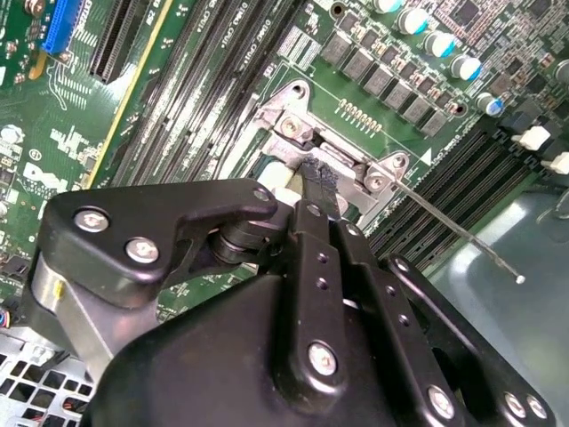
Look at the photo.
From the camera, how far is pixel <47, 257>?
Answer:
About 2.7in.
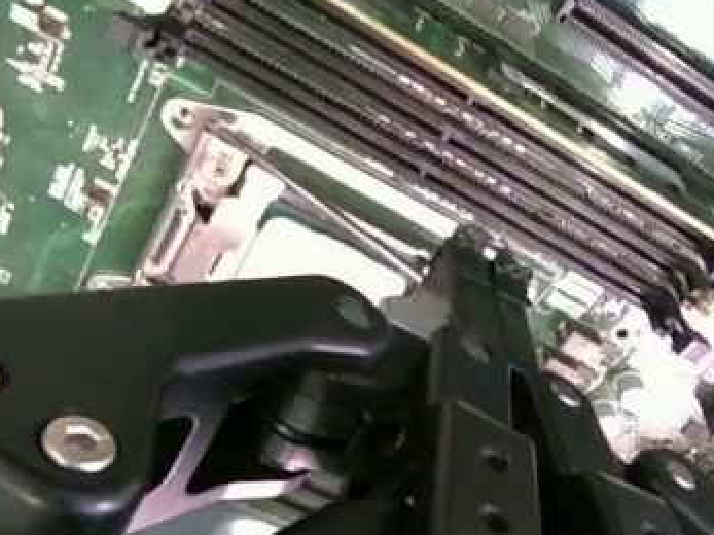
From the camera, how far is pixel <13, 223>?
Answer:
About 8.4in.
